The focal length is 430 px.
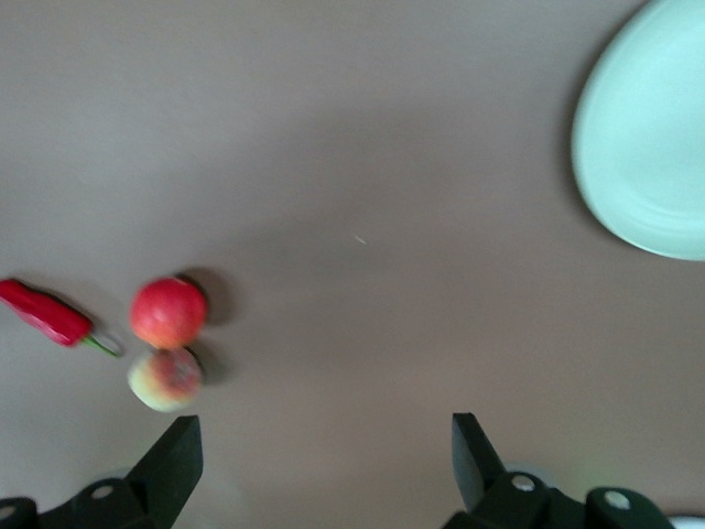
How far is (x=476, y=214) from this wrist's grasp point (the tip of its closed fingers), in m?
0.300

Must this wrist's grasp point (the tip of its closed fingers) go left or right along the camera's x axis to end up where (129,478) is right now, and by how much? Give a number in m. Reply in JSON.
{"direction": "left", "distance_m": 0.050}

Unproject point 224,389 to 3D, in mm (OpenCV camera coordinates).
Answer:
(-178, 168, 579)

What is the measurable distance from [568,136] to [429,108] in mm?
123

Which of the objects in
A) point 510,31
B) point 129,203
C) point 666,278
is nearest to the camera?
point 510,31

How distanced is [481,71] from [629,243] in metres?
0.201

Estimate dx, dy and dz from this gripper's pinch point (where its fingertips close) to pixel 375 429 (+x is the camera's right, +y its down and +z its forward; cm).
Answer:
(3.7, 15.5, 39.6)

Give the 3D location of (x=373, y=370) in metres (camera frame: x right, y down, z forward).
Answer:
(0.023, 0.127, 0.518)

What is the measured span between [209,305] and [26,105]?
0.940ft

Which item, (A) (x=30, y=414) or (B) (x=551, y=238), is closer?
(B) (x=551, y=238)

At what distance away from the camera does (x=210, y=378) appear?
0.575m

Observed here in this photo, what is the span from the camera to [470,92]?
36.7 centimetres

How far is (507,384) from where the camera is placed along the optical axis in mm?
490

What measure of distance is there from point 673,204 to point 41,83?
61.9 centimetres

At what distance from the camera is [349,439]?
576 mm

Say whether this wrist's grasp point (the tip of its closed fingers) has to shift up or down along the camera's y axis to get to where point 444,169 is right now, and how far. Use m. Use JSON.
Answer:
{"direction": "up", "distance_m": 0.151}

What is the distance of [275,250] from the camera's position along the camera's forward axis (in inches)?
18.53

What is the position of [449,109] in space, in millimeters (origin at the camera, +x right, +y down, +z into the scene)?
(84, -139, 376)

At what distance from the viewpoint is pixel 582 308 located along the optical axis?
0.433 meters

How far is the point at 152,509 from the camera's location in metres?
0.114

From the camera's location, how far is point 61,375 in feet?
2.048

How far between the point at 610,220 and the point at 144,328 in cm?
48.7

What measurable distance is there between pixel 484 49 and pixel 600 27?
8.8cm

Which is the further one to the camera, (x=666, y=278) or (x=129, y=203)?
(x=129, y=203)

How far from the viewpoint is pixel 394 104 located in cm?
38.2

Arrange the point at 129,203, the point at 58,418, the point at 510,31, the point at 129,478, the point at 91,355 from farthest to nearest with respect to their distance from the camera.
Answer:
1. the point at 58,418
2. the point at 91,355
3. the point at 129,203
4. the point at 510,31
5. the point at 129,478

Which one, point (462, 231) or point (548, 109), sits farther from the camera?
point (462, 231)
